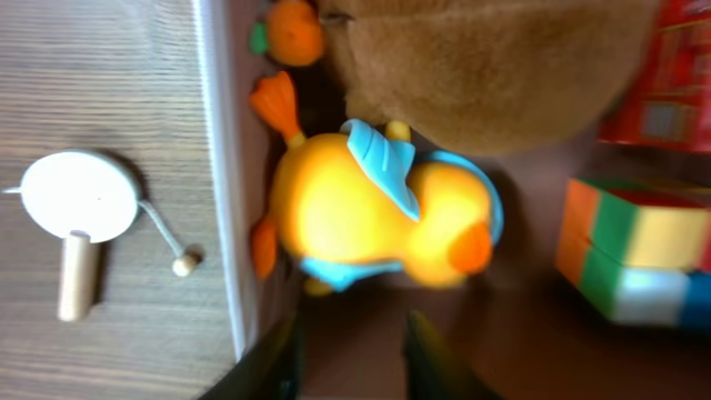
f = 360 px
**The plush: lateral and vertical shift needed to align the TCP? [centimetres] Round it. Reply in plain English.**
The planar move that aligns the end effector with the plush is 4 cm to the right and 6 cm up.

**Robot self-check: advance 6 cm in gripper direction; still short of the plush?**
no

